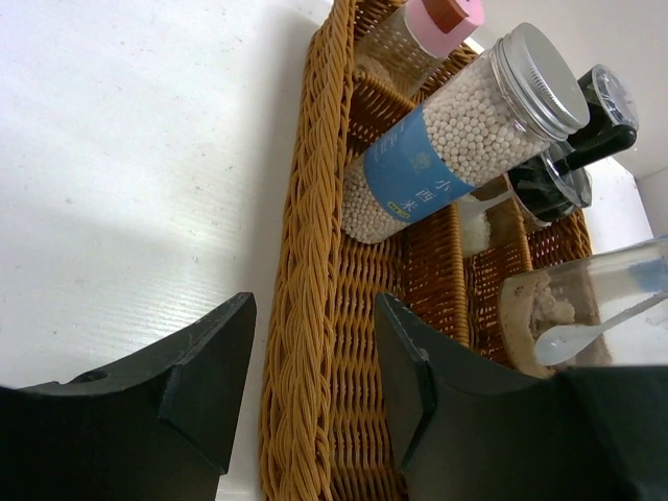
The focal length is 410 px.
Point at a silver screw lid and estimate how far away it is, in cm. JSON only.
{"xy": [544, 84], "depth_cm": 17.4}
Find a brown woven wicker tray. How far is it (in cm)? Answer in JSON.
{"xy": [324, 430], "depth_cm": 16.8}
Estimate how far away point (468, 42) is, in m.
0.552
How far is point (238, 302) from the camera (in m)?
0.131
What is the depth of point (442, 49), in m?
0.285
